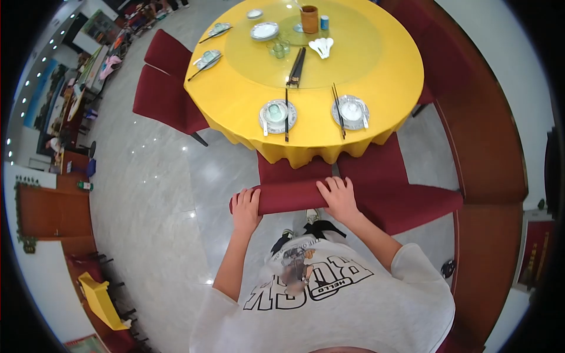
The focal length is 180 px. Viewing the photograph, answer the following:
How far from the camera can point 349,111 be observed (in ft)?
2.379

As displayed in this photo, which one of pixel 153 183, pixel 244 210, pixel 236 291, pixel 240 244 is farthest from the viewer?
pixel 153 183

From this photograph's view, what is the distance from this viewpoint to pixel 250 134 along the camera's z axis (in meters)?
0.812

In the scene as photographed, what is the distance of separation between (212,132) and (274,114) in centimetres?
117.2

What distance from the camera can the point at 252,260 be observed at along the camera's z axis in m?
1.335

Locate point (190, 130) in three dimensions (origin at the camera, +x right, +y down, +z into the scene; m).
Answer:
(-0.785, -0.364, 1.349)

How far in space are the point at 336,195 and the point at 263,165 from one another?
0.660m

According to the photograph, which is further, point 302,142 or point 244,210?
point 302,142

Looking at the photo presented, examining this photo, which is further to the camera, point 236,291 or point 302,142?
point 302,142

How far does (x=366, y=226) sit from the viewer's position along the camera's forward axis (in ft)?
1.440

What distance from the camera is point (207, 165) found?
1.698 metres

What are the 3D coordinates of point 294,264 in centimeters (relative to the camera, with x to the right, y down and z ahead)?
(2.3, 19.2, 34.6)

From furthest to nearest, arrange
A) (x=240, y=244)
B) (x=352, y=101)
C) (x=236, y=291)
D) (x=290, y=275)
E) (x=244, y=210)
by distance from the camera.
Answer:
(x=352, y=101) > (x=244, y=210) > (x=240, y=244) > (x=236, y=291) > (x=290, y=275)

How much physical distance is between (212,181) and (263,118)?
112.5cm

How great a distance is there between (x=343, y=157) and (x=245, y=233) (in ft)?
2.368

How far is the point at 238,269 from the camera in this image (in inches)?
16.91

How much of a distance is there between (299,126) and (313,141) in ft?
0.300

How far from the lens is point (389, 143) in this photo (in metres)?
0.974

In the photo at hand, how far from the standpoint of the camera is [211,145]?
67.59 inches

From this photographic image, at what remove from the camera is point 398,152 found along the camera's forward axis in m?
0.964

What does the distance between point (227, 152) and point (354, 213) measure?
1.446 meters

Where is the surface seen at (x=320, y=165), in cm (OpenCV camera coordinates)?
(21.2, -4.7, 102.8)
